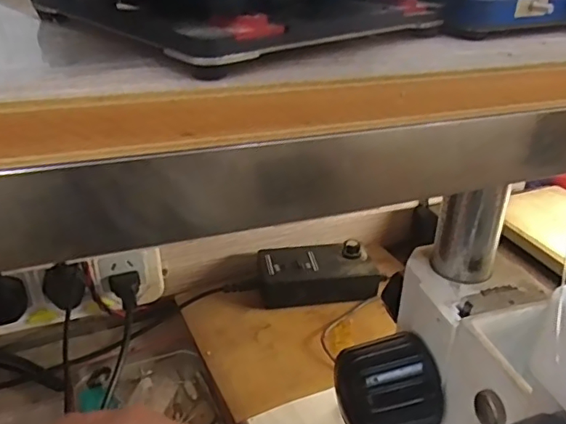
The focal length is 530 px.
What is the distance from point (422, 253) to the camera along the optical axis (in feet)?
0.982

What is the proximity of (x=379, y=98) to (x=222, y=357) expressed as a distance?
0.325m

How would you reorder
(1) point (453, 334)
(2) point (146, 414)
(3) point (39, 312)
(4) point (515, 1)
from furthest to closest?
(3) point (39, 312) → (2) point (146, 414) → (1) point (453, 334) → (4) point (515, 1)

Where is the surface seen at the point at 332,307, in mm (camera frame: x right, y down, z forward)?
(46, 88, 492)

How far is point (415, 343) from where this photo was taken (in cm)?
27.1

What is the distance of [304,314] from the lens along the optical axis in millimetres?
491

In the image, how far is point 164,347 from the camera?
1.584ft

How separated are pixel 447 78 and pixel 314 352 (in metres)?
0.315

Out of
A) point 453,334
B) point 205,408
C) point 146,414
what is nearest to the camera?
point 453,334

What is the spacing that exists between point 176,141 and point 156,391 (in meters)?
0.341

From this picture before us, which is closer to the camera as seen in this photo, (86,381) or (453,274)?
(453,274)

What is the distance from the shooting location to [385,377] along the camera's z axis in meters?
0.256

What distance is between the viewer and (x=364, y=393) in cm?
25.6

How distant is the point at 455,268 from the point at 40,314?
0.357m

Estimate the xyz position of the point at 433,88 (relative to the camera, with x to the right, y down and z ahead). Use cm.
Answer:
(4.8, -4.0, 16.9)

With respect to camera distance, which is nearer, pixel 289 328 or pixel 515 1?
pixel 515 1

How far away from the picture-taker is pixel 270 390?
1.346 feet

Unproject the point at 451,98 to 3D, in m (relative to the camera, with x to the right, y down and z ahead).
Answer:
(0.055, -0.037, 0.173)

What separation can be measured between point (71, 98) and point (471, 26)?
0.152m

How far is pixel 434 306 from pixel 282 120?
0.146m

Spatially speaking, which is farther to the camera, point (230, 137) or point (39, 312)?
point (39, 312)

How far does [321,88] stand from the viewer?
0.157 m

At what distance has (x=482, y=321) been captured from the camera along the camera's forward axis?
23.5cm
